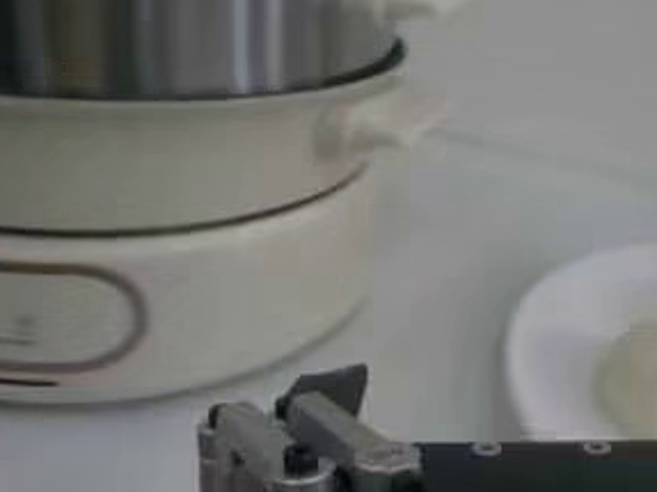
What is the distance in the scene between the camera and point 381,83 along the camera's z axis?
360mm

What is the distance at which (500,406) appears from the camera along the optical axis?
0.387 m

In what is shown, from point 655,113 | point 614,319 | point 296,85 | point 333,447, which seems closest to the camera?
point 333,447

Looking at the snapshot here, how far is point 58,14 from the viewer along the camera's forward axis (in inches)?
11.07

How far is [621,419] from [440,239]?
220mm

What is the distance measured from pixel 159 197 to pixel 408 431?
0.519ft

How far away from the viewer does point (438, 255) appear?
532 millimetres

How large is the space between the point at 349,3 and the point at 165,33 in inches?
3.24

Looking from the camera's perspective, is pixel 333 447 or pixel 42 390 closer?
pixel 333 447

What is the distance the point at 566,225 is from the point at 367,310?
0.218 meters

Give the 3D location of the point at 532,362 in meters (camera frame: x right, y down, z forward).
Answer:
(0.107, 0.062, 0.390)

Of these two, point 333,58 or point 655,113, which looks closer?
point 333,58

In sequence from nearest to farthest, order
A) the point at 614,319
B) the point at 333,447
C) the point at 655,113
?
the point at 333,447, the point at 614,319, the point at 655,113

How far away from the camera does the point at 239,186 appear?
0.337 metres

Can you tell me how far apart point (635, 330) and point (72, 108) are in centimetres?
30.6

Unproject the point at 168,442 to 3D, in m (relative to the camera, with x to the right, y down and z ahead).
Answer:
(-0.068, 0.086, 0.360)

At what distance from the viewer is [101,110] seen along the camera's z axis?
0.296 m

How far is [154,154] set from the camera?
1.031 ft

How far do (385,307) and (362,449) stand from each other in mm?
311

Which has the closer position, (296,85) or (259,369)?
(296,85)

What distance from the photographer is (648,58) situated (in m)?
0.637

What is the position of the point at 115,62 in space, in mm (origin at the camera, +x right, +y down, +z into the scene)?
(-75, -67, 291)

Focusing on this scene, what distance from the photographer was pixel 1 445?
35.9 centimetres
